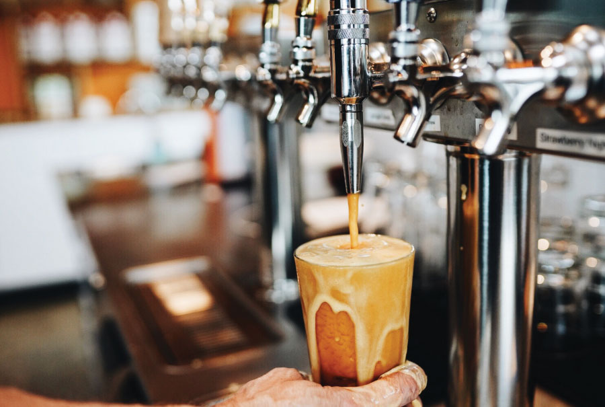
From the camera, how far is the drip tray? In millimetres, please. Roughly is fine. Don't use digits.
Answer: One thousand six millimetres.
